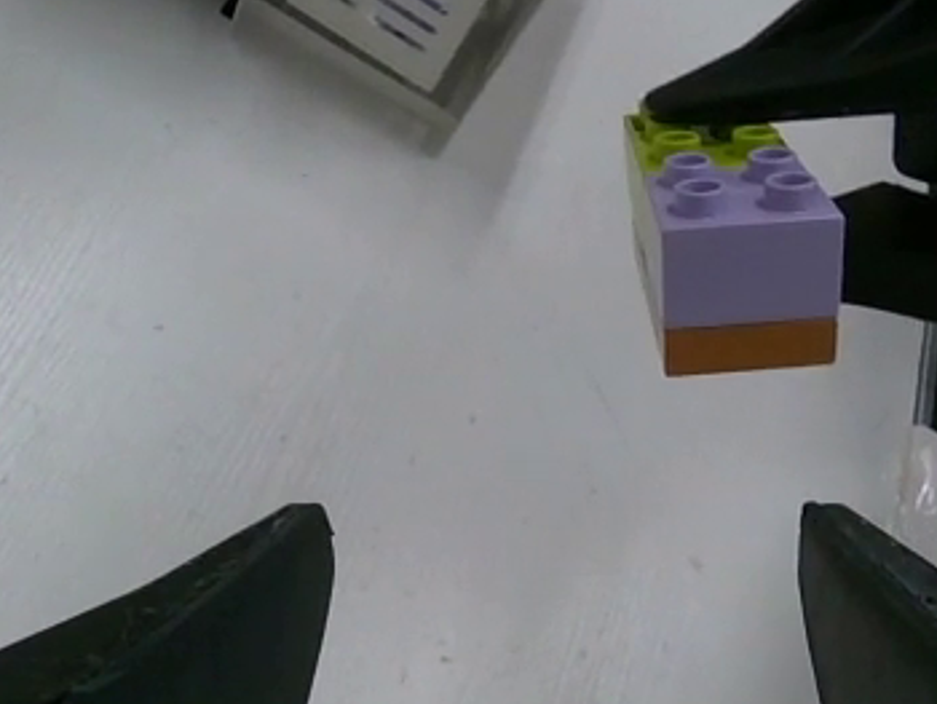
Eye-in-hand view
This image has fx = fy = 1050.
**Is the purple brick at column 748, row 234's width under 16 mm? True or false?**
false

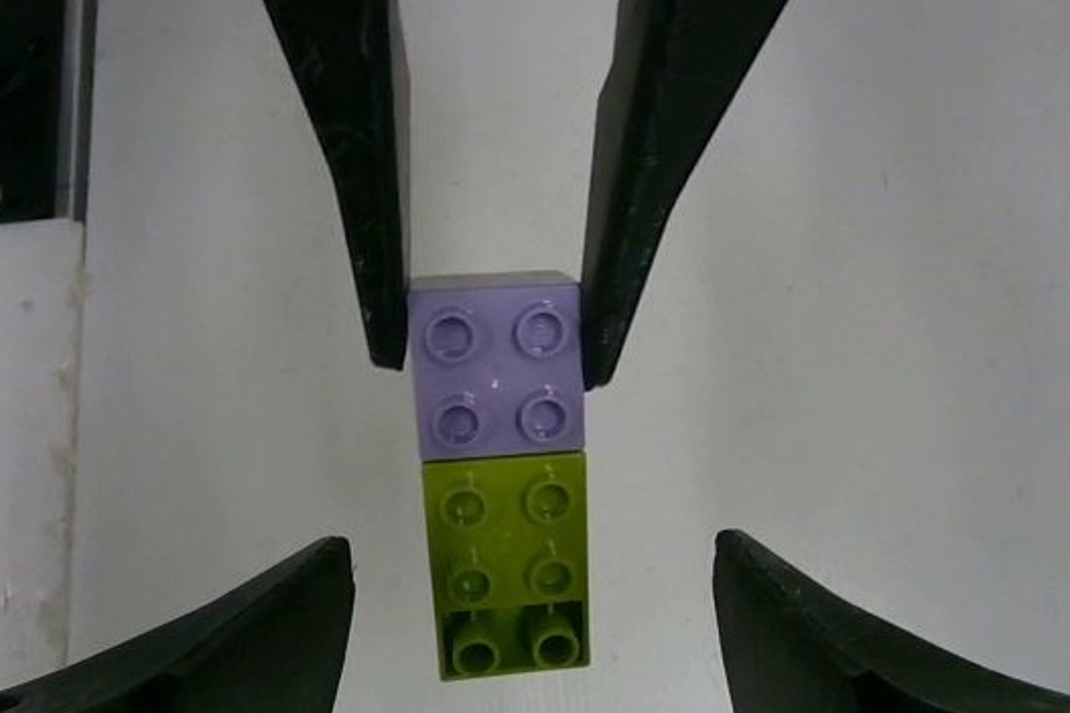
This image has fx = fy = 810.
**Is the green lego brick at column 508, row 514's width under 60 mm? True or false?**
true

